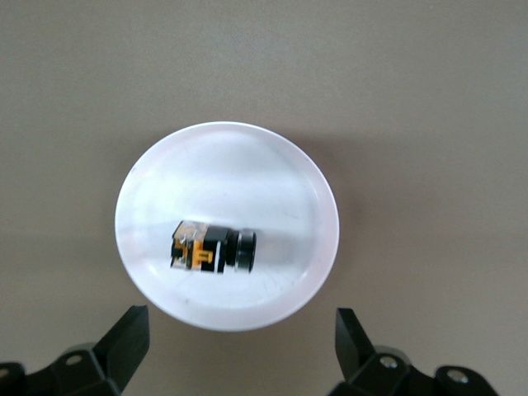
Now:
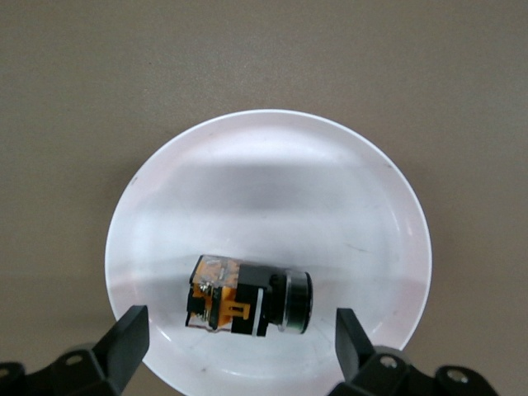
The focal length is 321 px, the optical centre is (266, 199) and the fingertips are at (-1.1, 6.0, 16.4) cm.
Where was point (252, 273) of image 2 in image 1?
[215, 232]
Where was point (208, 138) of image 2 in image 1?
[183, 139]
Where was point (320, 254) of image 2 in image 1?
[265, 219]
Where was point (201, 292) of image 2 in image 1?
[180, 245]
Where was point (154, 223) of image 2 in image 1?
[148, 198]
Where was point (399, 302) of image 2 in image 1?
[321, 253]
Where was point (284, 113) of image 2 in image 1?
[236, 124]
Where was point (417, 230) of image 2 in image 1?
[329, 204]
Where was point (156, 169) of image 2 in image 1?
[148, 162]
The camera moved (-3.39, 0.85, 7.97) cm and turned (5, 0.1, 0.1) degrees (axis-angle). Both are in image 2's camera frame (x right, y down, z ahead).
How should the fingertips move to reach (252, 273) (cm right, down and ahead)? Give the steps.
Match in image 1: (215, 232)
Lens distortion: small
Corrected for the turn = (215, 232) rotated by (-5, -0.1, -0.1) degrees = (214, 261)
Shift in x = 214 - 252 = -38 px
Pixels from centre = 214 - 266 = -52 px
Depth = (focal length * move right - pixels from centre * move ahead) / shift = (321 * (-3.39) - (-52) * 7.97) / (-38) = (-1088.19 - (-414.44)) / (-38) = -673.75 / (-38) = 17.7 cm
Right of the camera = (x - centre x) * depth / focal length = (252 - 266) * 17.7 / 321 = -0.8 cm
Down from the camera = (y - centre y) * depth / focal length = (273 - 199) * 17.7 / 321 = 4.1 cm
Offset = (right, down, depth) - fingertips = (-0.8, 4.1, 17.7) - (-1.1, 6.0, 16.4) = (0.3, -1.9, 1.3) cm
Would closing now pinch that exact spot? no
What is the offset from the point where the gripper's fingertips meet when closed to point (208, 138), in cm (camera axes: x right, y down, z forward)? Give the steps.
Match in image 1: (183, 139)
Lens distortion: small
Corrected for the turn = (183, 139) rotated by (-5, -0.1, -0.1) degrees = (183, 168)
Shift in y = 168 - 138 = 30 px
Pixels from centre = 168 - 199 = -31 px
Depth = (focal length * move down - pixels from centre * move ahead) / shift = (321 * 0.85 - (-31) * 7.97) / 30 = (272.85 - (-247.07)) / 30 = 519.92 / 30 = 17.3 cm
Right of the camera = (x - centre x) * depth / focal length = (208 - 266) * 17.3 / 321 = -3.1 cm
Down from the camera = (y - centre y) * depth / focal length = (138 - 199) * 17.3 / 321 = -3.3 cm
Offset = (right, down, depth) - fingertips = (-3.1, -3.3, 17.3) - (-1.1, 6.0, 16.4) = (-2.0, -9.3, 0.9) cm
Would closing now pinch that exact spot? no
